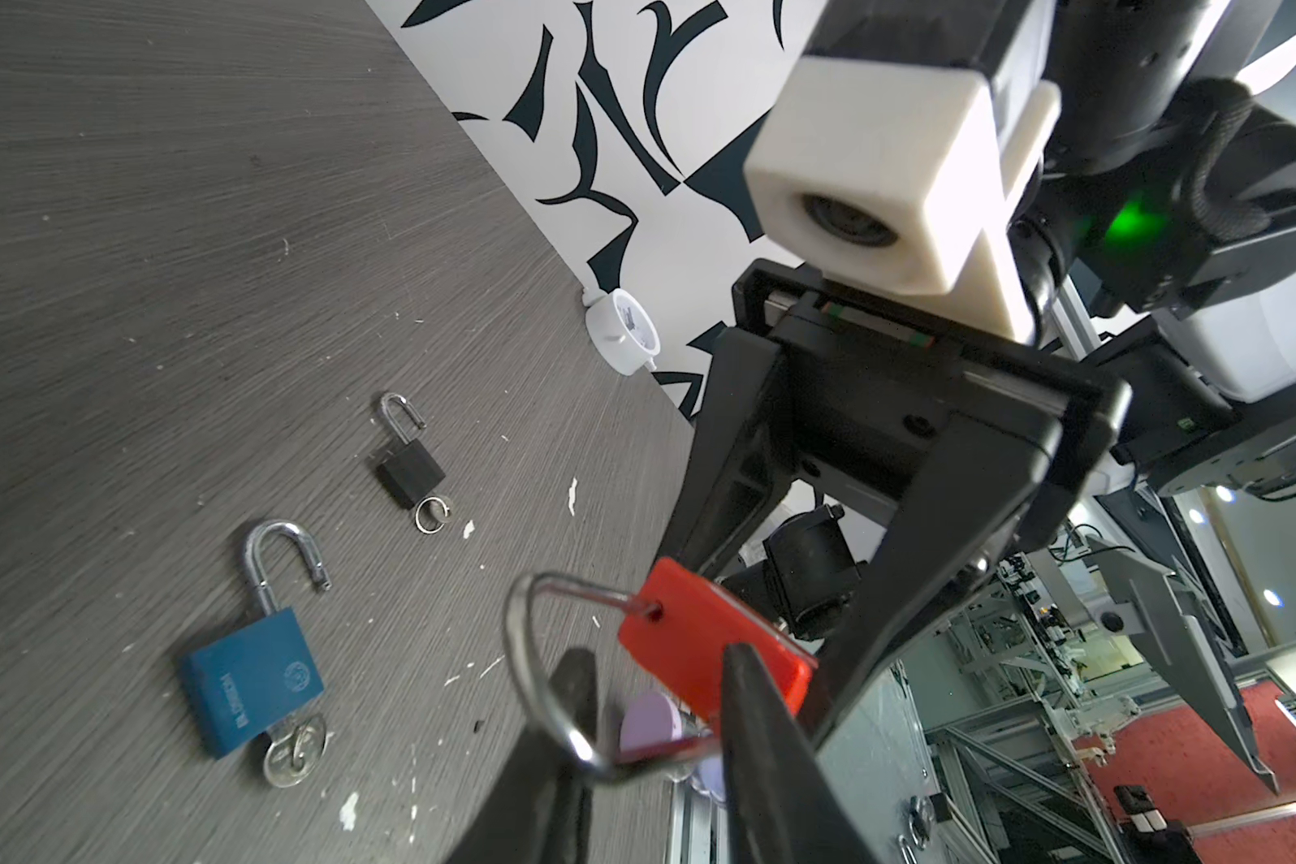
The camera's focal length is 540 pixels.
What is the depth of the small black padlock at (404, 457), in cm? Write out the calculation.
Physical size ≈ 6.3 cm
Endpoints: (382, 396), (420, 500)
Size in the image = sqrt((420 - 382)^2 + (500 - 396)^2) = 111 px
Distance from the camera = focal length * physical size / size in the image = 540 * 6.3 / 111 = 30.6 cm
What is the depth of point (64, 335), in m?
0.21
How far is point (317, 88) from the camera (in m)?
0.42
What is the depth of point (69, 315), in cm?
21.8
